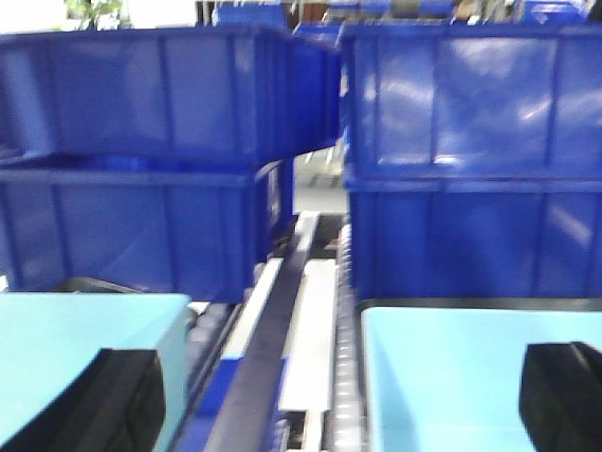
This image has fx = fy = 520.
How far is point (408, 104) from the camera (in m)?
0.614
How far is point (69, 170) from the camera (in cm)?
64.3
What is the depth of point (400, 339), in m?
0.406
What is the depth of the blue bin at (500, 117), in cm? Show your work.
Physical span: about 16.9 cm
Edge pixels: (500, 24), (500, 175)
Span in pixels = 175 - 24 = 151 px
Distance from the camera = focal length * physical span / span in pixels = 520 * 16.9 / 151 = 58.2 cm
